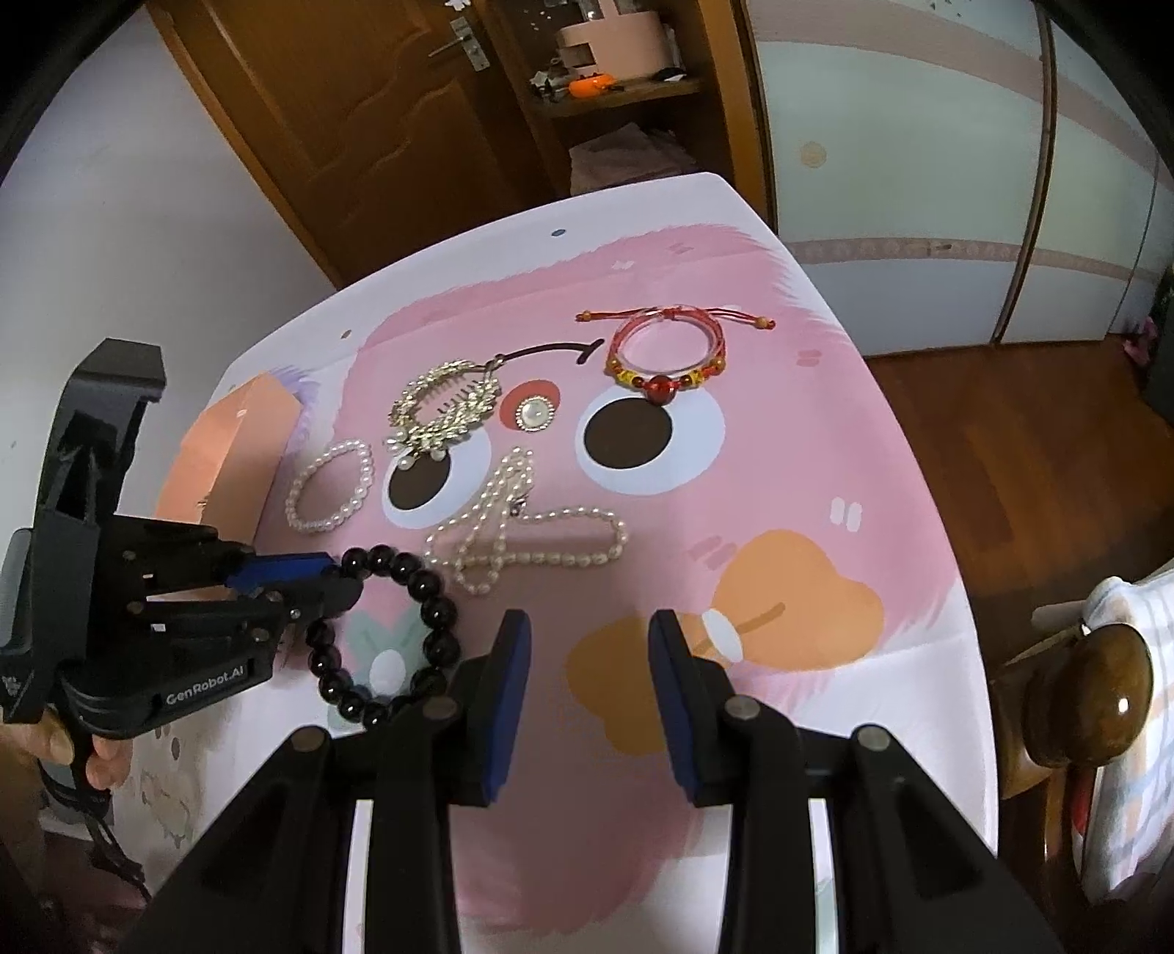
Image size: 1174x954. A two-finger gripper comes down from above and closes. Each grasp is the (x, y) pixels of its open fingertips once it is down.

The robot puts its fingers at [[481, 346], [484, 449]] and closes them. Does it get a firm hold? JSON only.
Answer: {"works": false, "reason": "slips"}

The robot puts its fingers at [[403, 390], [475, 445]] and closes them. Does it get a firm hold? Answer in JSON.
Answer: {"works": true}

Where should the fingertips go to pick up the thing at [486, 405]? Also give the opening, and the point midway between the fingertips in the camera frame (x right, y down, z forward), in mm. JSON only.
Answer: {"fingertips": [[399, 471], [513, 361]], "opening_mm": 89, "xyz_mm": [-72, -50, 236]}

